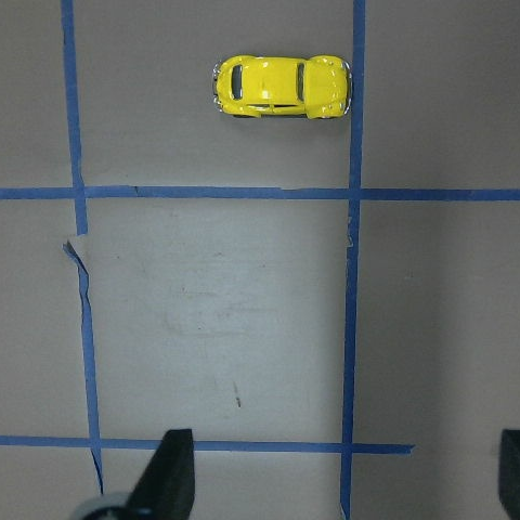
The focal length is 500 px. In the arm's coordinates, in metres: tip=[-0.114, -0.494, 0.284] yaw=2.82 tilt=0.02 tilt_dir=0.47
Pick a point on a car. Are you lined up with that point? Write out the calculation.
Car: at (281, 87)
Going straight down, the gripper lands at: (324, 284)
Gap right in the image ≈ -0.032 m
Gap up in the image ≈ 0.164 m
Image right, in the arm's axes = (cos(yaw), sin(yaw)) = (cos(2.82), sin(2.82)) = (-0.949, 0.316)
Image up, in the arm's axes = (-sin(yaw), cos(yaw)) = (-0.316, -0.949)
Move = gap right × image right + gap up × image up = -0.032 × (-0.949, 0.316) + 0.164 × (-0.316, -0.949) = (-0.021, -0.166) m
New position = tip + move = (-0.114, -0.494) + (-0.021, -0.166) = (-0.135, -0.660) m
Length of the move = √((-0.021)² + (-0.166)²) = 0.167 m
Lined up (within 0.02 m)? 0.167 ≥ 0.02, so no
